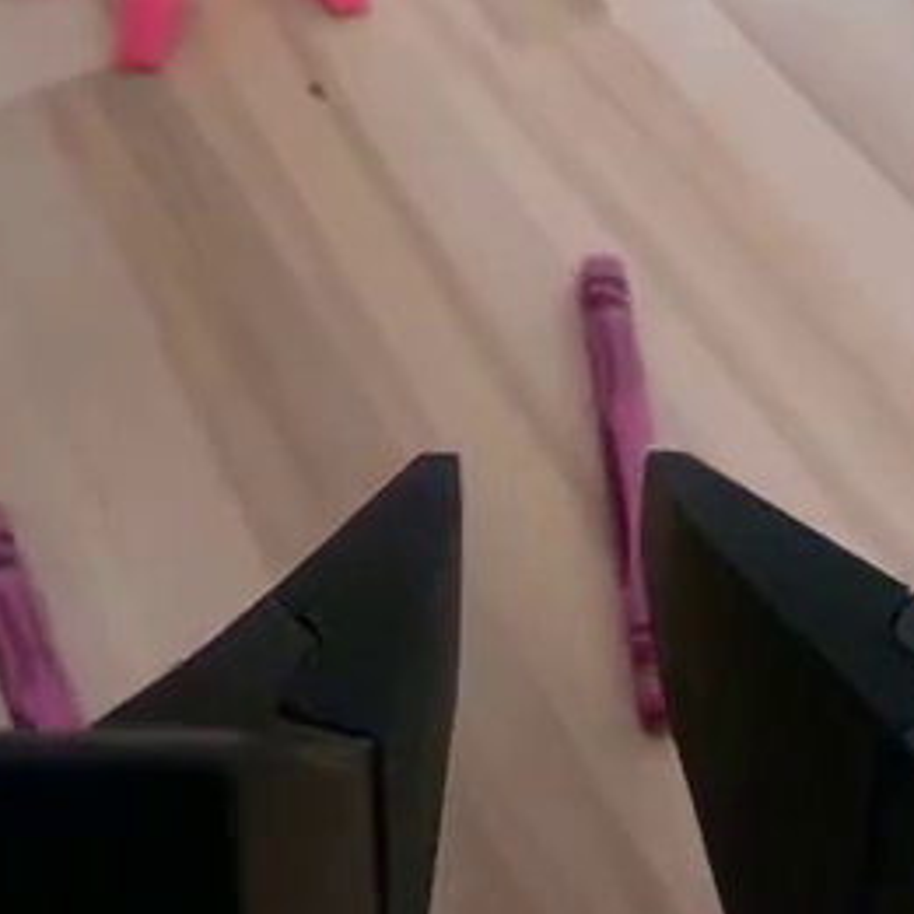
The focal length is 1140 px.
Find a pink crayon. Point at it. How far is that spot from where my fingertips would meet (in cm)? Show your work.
Where the fingertips would meet: at (566, 493), depth ≈ 10.9 cm
Pink crayon: at (607, 295), depth ≈ 20.1 cm
Ahead = object depth − fingertip depth = 20.1 − 10.9 = 9.2 cm
Right of the fingertips ≈ 1.6 cm
Down from the fingertips ≈ -1.9 cm
Straight-line distance = √(ahead² + right² + down²) = √(9.2² + 1.6² + (-1.9)²) = 9.5 cm
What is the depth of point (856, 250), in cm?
21.8
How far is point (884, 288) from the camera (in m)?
0.214
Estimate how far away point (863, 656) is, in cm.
6.7
